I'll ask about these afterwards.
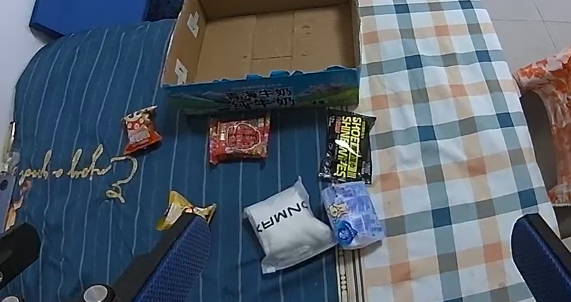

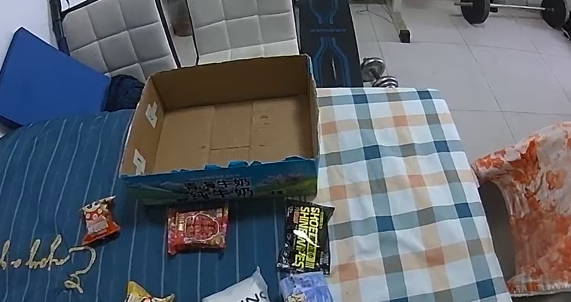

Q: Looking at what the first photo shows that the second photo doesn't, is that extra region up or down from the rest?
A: Down.
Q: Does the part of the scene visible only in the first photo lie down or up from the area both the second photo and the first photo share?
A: Down.
